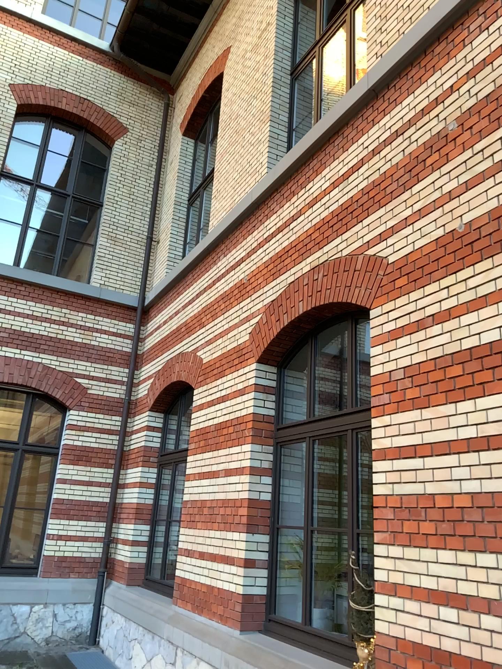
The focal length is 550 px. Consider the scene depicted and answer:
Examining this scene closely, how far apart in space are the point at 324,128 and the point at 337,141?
0.17 metres

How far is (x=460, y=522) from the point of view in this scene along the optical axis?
2906 mm

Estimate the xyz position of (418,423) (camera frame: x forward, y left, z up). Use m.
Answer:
(3.32, -1.01, -0.57)

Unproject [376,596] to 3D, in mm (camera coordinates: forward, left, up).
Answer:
(3293, -751, -1593)

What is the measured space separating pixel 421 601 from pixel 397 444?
0.87m

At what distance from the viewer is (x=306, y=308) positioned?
189 inches

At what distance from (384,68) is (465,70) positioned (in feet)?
2.95

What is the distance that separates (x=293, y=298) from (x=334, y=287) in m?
0.54

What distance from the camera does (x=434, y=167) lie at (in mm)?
3691

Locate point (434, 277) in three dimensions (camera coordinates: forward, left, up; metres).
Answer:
(3.46, -1.15, 0.31)

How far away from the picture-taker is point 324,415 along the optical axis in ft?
15.1

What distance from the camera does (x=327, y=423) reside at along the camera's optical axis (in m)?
4.55

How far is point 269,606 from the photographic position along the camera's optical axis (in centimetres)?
459

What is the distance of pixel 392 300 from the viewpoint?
149 inches

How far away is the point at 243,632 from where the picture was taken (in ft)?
15.6

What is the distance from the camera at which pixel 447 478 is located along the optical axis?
3.05 metres

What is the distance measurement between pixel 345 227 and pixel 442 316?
58.8 inches

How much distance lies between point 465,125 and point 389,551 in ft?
8.74
